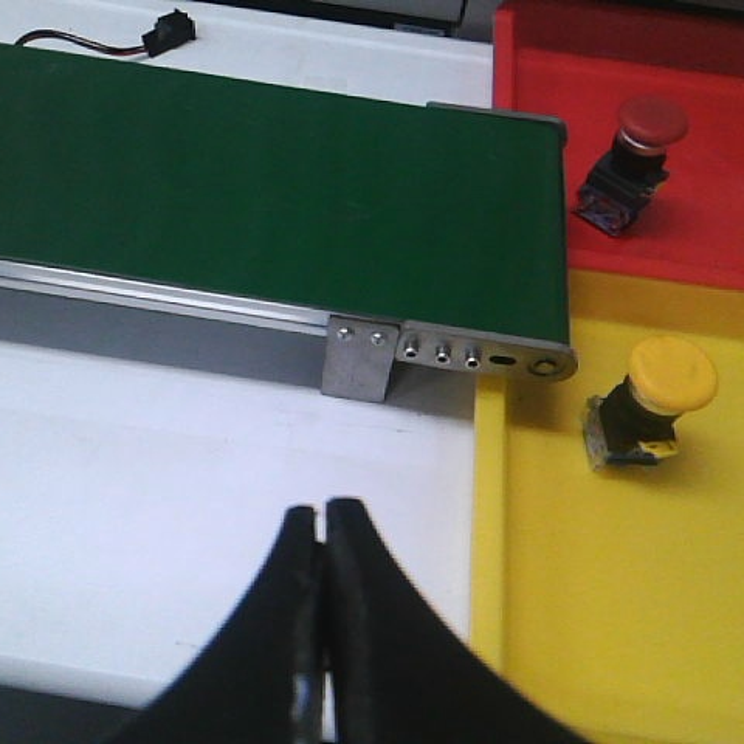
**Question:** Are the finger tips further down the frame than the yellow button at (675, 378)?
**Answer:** Yes.

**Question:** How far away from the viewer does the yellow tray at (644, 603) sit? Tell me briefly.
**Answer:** The depth at the yellow tray is 34.8 cm.

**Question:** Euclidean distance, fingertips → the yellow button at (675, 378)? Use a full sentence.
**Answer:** From the end effector fingertips to the yellow button at (675, 378) it is 26.0 cm.

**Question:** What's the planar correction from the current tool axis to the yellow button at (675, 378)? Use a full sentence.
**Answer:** Move the gripper 14.8 cm to the right and 5.4 cm down.

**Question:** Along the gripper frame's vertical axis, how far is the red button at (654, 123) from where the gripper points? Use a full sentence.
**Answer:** The up/down move of the end effector in its own frame that lines it up with the red button at (654, 123) is 4.2 cm up.

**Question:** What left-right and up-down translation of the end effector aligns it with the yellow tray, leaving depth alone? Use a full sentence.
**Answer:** Depth aside, aligning with the yellow tray needs a move of 14.3 cm to the right and 15.7 cm down.

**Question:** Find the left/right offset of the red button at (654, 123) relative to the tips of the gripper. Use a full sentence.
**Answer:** Measured sideways from the fingers, the position of the red button at (654, 123) is 17.7 cm to the right.

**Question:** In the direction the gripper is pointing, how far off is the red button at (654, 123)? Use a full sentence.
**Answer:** The approach-axis offset between the TCP and the red button at (654, 123) is 33.8 cm.

